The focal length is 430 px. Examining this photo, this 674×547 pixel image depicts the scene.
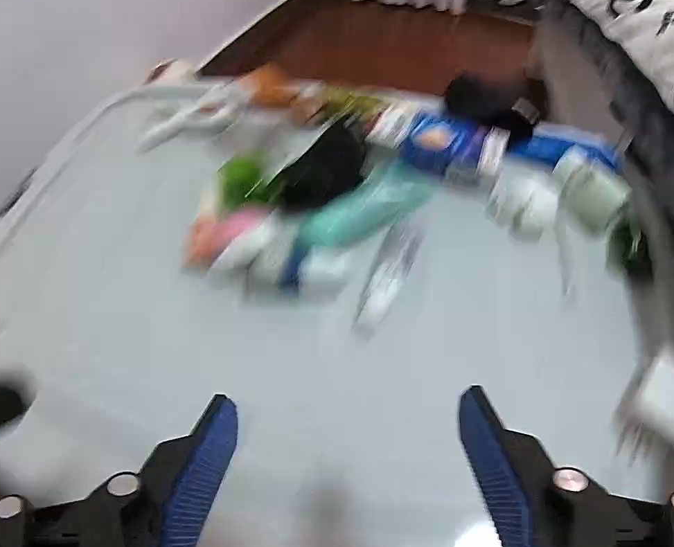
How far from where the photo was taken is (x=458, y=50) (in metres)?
1.38

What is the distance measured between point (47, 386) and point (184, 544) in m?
0.24

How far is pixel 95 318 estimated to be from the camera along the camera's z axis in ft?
0.88

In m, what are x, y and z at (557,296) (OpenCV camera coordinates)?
(0.159, 0.015, 0.278)

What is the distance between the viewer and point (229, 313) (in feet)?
0.89

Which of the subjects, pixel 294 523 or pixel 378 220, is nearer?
pixel 294 523

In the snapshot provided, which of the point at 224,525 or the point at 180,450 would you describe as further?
the point at 224,525

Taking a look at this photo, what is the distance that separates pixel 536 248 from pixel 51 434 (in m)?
0.37

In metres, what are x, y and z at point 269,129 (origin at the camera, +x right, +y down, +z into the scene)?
(-0.065, -0.140, 0.395)

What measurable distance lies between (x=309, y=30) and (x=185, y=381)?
1599mm

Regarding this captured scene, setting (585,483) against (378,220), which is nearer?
(585,483)

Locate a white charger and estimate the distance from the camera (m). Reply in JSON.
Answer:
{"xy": [657, 389], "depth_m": 0.203}

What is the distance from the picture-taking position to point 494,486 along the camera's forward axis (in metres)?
0.08

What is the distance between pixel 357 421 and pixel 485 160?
0.23 meters

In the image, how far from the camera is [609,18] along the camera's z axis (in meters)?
0.42

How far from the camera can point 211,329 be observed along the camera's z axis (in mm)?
264

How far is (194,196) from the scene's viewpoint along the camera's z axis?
34.1 centimetres

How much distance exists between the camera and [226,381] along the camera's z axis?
0.24 m
